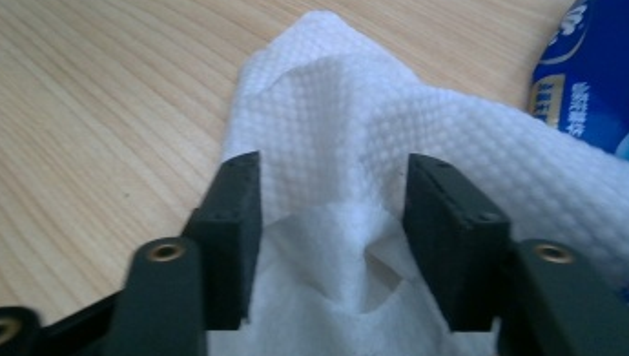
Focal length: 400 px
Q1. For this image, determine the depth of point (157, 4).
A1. about 156 millimeters

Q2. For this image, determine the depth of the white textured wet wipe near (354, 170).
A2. about 96 millimeters

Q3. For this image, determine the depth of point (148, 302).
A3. about 53 millimeters

